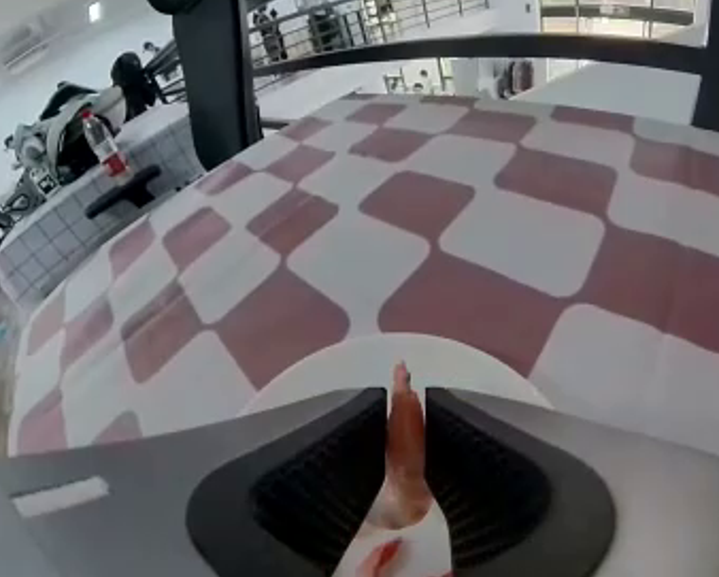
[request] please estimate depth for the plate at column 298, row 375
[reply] Approximately 15.1 centimeters.
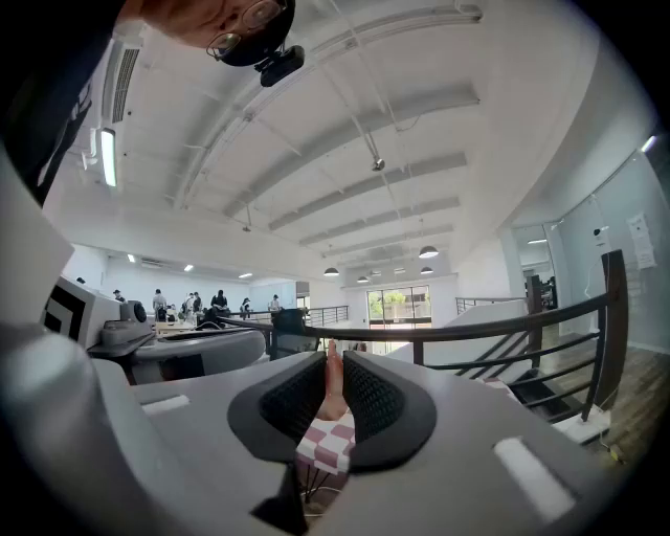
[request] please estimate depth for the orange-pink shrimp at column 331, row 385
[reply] Approximately 9.6 centimeters.
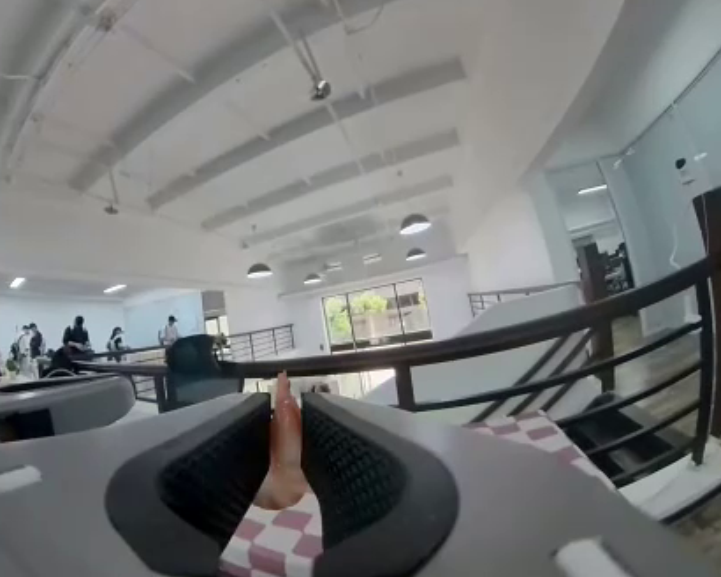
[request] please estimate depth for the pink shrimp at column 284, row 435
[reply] Approximately 9.9 centimeters.
